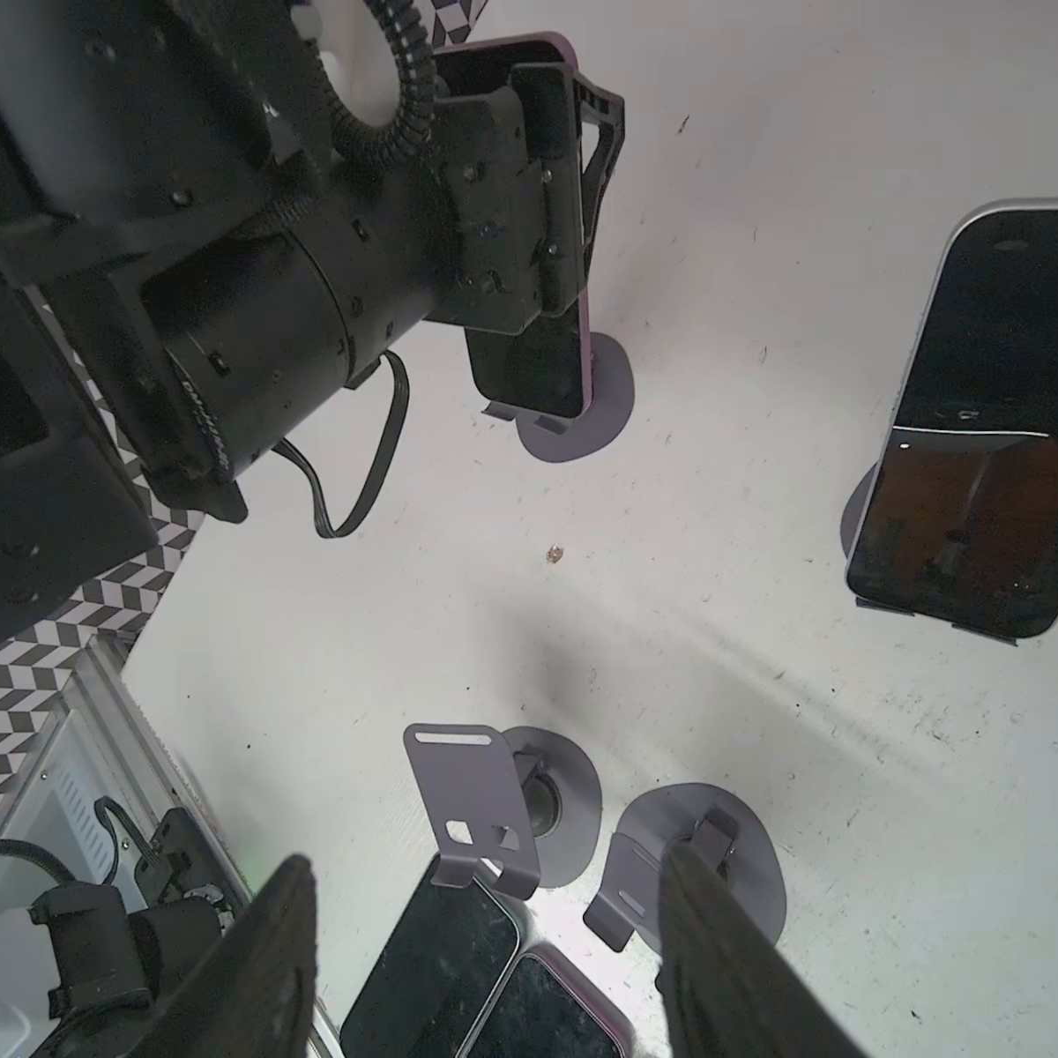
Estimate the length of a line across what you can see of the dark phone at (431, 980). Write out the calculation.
Physical size ≈ 6.8 cm
Edges: (381, 953), (483, 1008)
Size in pixels = sqrt((483 - 381)^2 + (1008 - 953)^2) = 116 px
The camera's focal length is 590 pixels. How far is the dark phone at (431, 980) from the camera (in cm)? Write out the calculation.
Depth = focal length * physical size / size in pixels = 590 * 6.8 / 116 = 34.6 cm
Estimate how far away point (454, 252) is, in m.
0.192
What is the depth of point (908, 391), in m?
0.203
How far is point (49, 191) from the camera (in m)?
0.109
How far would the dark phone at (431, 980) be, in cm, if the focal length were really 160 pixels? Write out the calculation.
Depth = focal length * physical size / size in pixels = 160 * 6.8 / 116 = 9.4 cm
